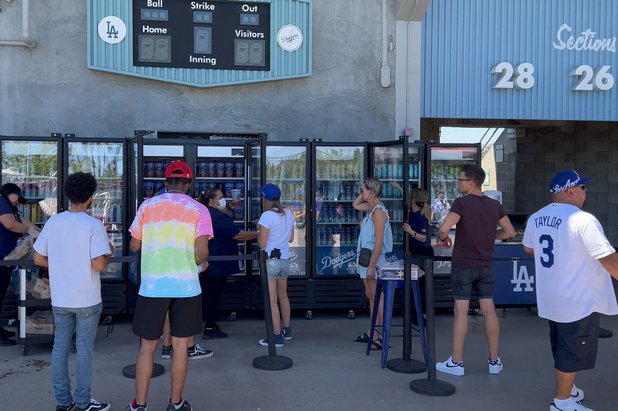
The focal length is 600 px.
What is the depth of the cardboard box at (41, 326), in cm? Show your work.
Opposite edges: (25, 325), (54, 326)
Physical size ≈ 28.7 cm
Size in the image = √((54 − 25)² + (326 − 325)²) = 29 px
Distance = focal length × physical size / size in the image = 600 × 28.7 / 29 = 593.8 cm
